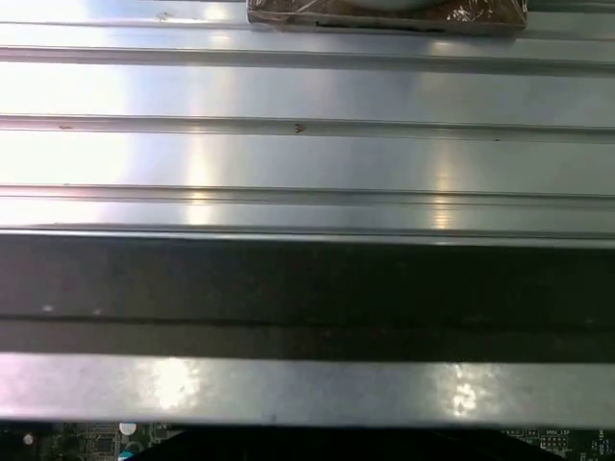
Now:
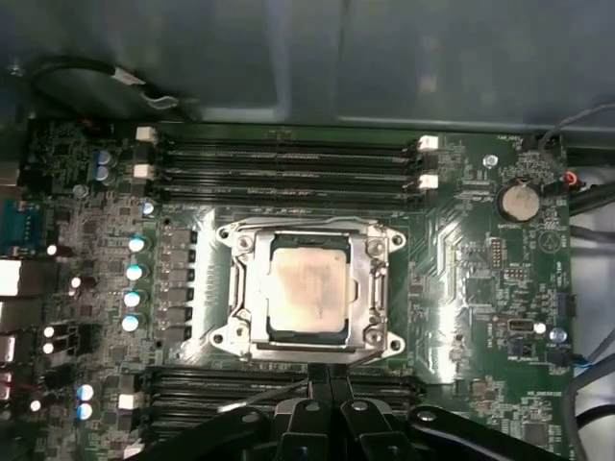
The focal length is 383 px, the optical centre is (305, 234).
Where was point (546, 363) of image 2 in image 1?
out of view
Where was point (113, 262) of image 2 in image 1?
[102, 440]
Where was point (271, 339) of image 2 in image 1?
out of view
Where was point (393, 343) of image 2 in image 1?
out of view
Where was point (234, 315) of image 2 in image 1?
out of view
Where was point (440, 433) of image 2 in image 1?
on the gripper
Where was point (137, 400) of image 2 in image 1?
out of view
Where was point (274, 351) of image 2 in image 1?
out of view
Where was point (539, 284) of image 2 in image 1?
[580, 454]
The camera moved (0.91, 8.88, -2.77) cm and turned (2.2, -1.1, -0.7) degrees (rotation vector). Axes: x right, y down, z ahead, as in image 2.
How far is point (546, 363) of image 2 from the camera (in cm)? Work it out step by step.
Match in image 1: out of view, so can't triangulate
Depth ≈ 20.1 cm
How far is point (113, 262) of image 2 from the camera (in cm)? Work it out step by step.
Match in image 1: (102, 440)
Lens distortion: small
With the camera's turn undone = (102, 440) rotated by (-2.2, 1.1, 0.7) degrees = (104, 455)
Shift in y = 455 − 262 = 193 px
Pixels from centre = 455 − 234 = 221 px
Depth = (focal length × move down − pixels from centre × move ahead) / shift = (383 × 8.88 − 221 × (-2.77)) / 193 = (3401.04 − (-612.17)) / 193 = 4013.21 / 193 = 20.8 cm
